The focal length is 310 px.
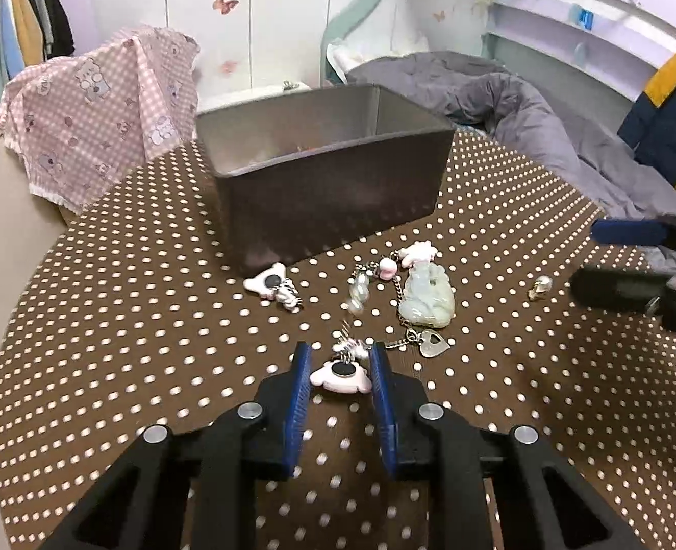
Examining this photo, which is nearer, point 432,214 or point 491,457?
point 491,457

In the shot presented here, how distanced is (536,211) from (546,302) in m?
0.104

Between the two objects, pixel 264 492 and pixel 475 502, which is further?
pixel 264 492

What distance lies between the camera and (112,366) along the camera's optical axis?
0.421 feet

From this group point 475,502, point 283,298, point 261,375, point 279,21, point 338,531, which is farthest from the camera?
point 279,21

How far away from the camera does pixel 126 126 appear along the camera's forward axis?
25.40 inches

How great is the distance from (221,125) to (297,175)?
0.090 metres

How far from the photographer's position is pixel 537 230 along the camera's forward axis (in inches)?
8.41

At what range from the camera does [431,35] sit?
1410mm

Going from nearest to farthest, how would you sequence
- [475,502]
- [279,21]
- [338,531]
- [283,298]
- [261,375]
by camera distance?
1. [475,502]
2. [338,531]
3. [261,375]
4. [283,298]
5. [279,21]

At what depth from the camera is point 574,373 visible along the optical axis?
134mm

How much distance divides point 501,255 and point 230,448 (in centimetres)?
19.5

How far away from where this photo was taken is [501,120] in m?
0.895

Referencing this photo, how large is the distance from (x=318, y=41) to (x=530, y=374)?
1.709m

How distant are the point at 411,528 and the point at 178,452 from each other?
0.303ft

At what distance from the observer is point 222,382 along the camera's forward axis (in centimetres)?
13.1

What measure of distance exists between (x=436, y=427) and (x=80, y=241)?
26.6cm

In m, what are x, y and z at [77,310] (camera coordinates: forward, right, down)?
(0.149, -0.167, 0.022)

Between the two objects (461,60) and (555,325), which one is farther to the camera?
(461,60)

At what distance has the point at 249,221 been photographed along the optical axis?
0.470 feet

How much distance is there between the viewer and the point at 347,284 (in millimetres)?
171

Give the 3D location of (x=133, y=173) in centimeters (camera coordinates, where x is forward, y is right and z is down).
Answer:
(24.6, -19.6, -9.7)

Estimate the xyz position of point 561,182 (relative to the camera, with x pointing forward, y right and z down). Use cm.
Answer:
(27.7, 25.0, -10.4)
